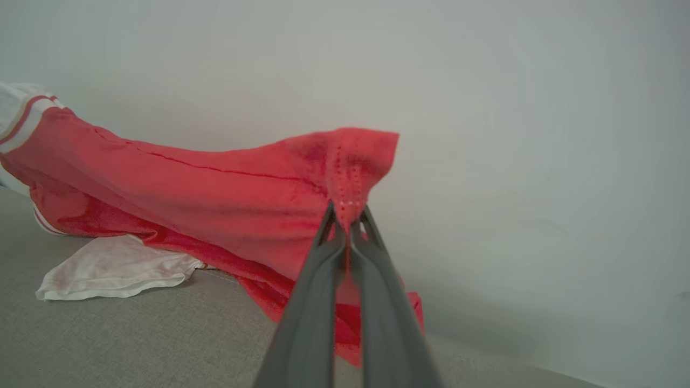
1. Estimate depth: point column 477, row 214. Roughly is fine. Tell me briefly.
287 millimeters.
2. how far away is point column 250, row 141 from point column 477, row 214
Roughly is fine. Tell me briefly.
Straight line: 264 millimeters.
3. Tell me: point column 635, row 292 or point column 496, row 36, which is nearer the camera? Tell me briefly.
Point column 496, row 36 sits closer.
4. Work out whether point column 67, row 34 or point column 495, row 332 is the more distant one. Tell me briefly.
Point column 495, row 332, I'd say.
